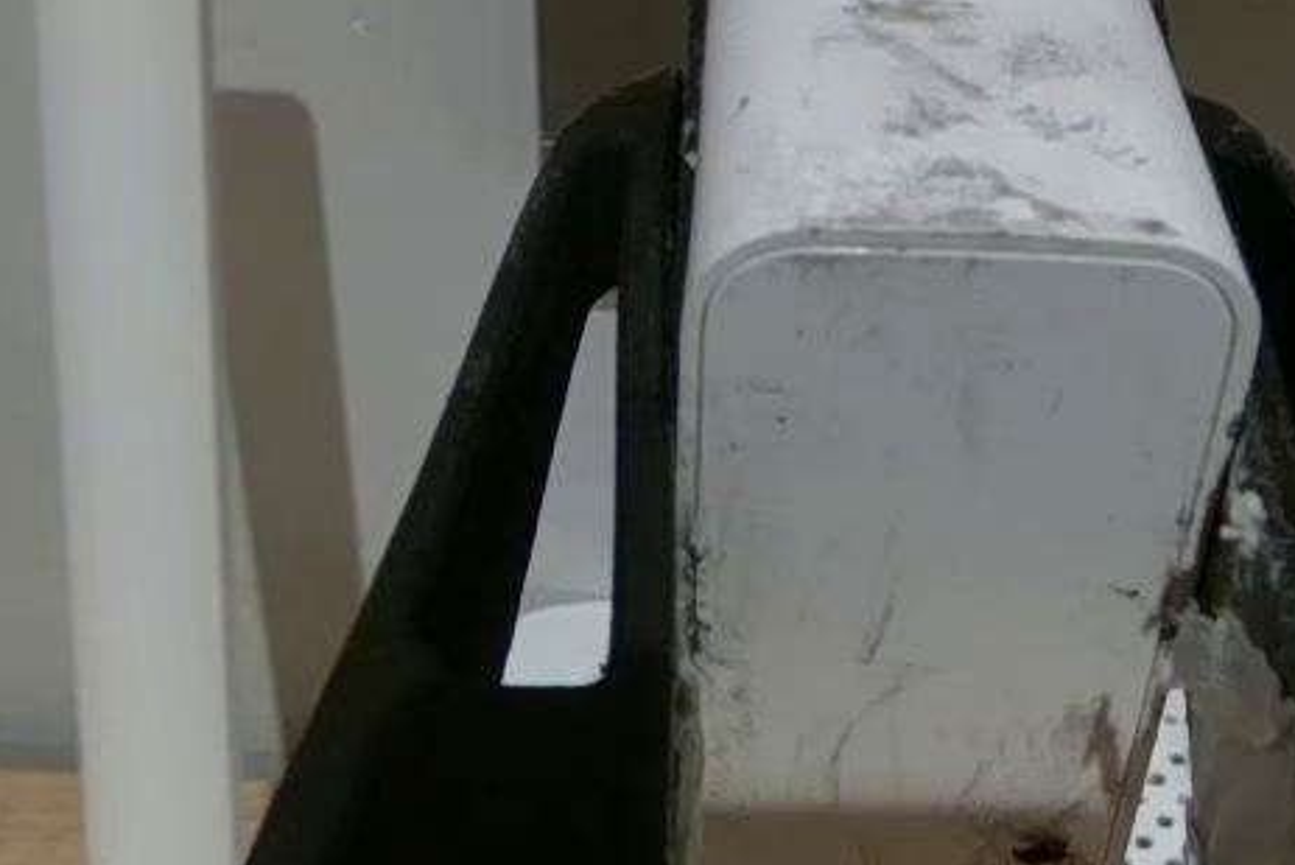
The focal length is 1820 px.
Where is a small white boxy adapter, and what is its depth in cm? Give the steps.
Pixel: (966, 340)
Edges: (681, 409), (1237, 424)
Span in the image = √((1237 - 681)² + (424 - 409)²) = 556 px
Physical span ≈ 3.0 cm
Distance = focal length · physical span / span in the image = 1820 · 3.0 / 556 = 9.8 cm
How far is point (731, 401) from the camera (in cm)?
9.8
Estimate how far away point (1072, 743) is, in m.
0.11
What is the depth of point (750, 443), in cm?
10.0
